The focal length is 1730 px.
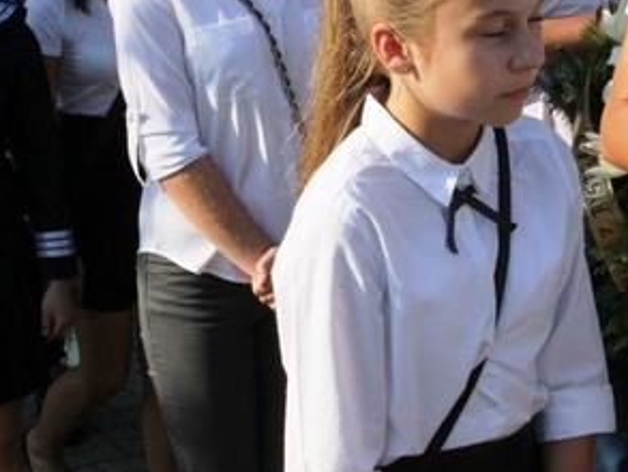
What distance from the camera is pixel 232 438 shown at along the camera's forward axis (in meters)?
3.59

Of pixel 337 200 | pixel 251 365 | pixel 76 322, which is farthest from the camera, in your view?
pixel 76 322

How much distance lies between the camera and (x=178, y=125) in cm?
343

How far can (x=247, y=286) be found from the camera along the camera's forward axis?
11.6ft

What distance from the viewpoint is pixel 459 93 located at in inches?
90.5

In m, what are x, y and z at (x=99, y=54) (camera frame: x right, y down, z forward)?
(-0.60, -0.51, 4.87)

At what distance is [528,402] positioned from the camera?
7.98 feet

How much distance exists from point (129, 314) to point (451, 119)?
2.70 metres

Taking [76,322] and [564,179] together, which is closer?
[564,179]

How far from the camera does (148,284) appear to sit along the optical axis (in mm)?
3645

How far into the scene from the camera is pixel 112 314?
4.93 meters

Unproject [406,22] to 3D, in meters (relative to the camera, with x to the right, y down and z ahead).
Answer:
(0.13, -0.29, 2.36)

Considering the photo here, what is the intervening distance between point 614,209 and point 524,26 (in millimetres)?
777

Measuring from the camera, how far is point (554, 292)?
243 cm

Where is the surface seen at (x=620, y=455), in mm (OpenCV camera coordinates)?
(727, 521, 4115)

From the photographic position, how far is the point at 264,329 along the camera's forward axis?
362 cm

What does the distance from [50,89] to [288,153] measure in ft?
3.96

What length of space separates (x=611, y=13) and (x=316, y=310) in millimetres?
1433

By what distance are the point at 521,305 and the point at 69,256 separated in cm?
224

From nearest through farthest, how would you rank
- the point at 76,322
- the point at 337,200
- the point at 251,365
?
1. the point at 337,200
2. the point at 251,365
3. the point at 76,322

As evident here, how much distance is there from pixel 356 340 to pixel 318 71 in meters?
0.53
